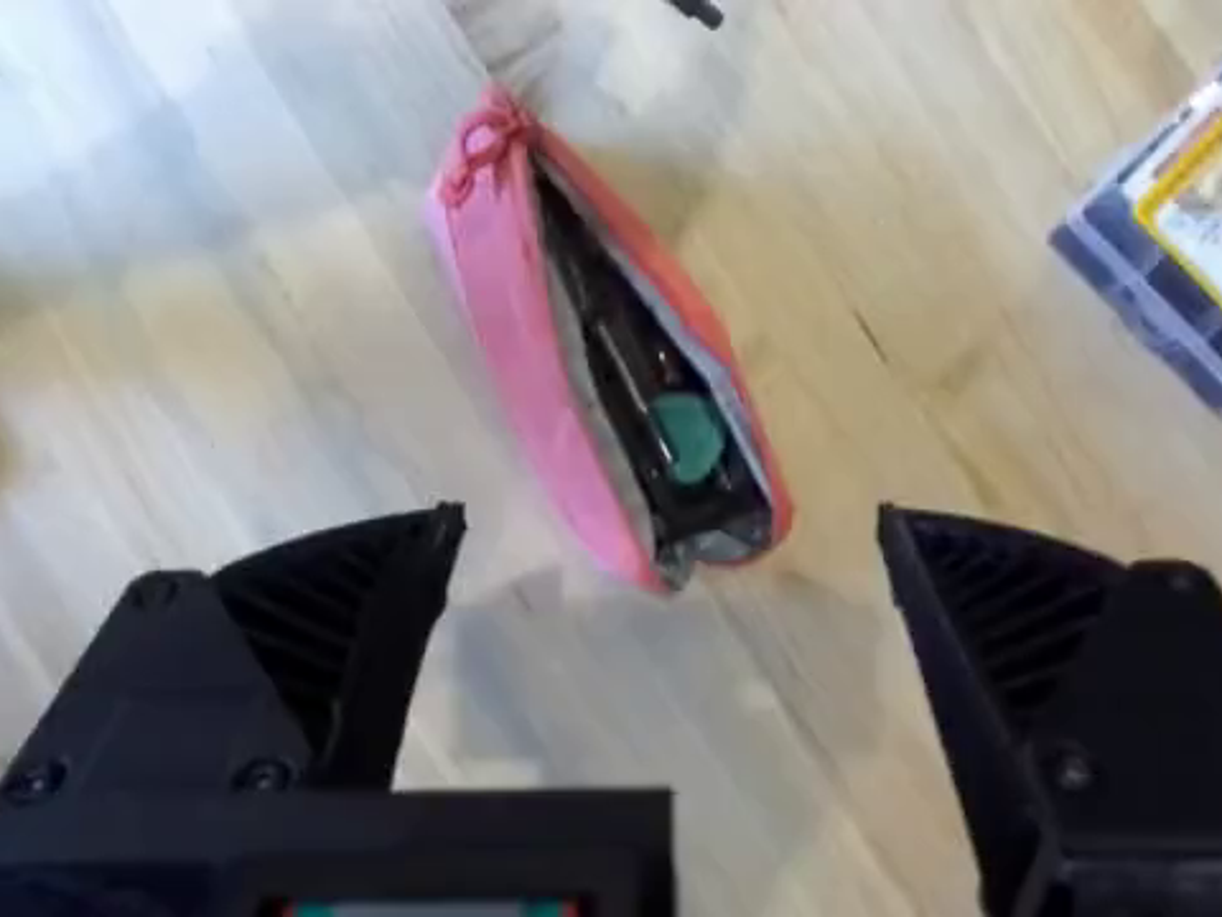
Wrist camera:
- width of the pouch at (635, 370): 96 mm
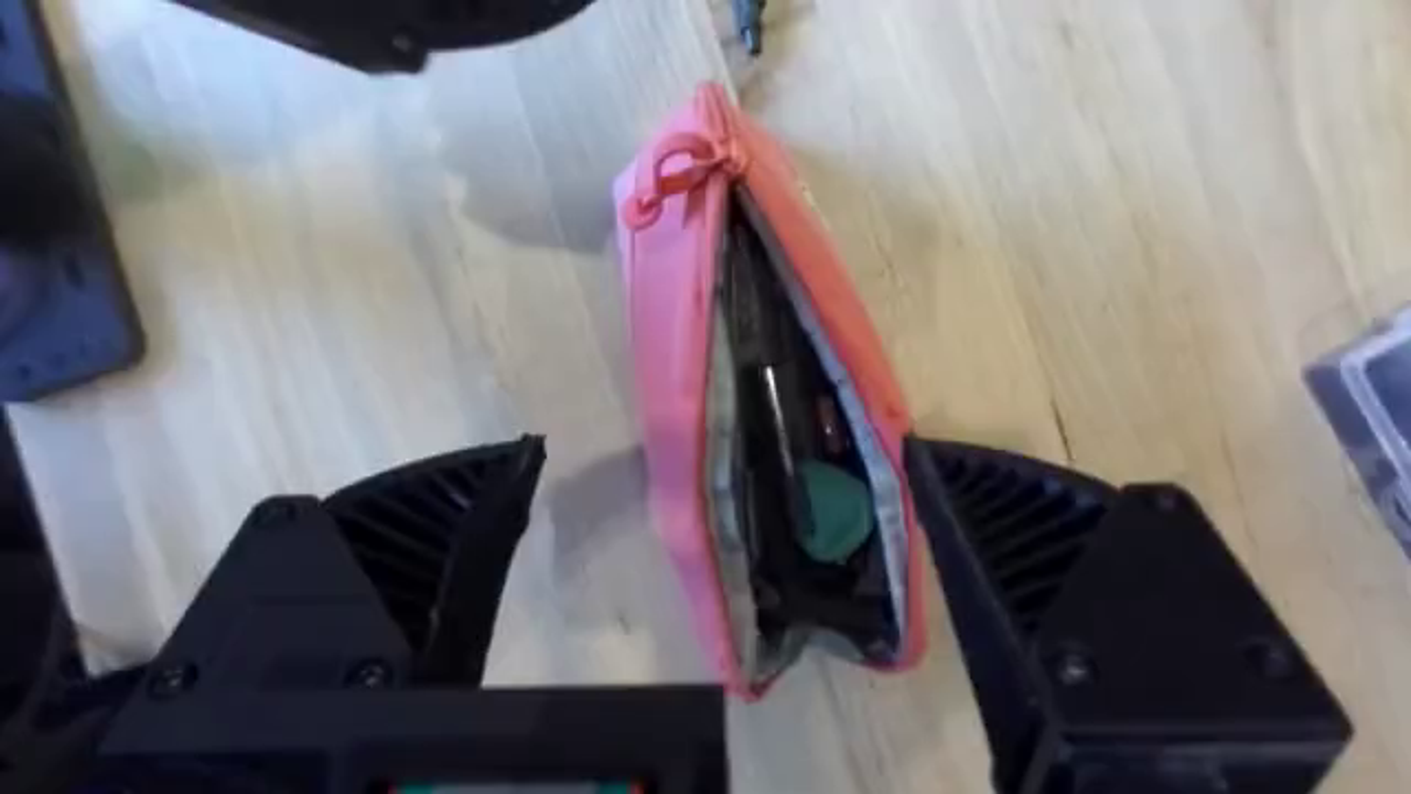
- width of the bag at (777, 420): 88 mm
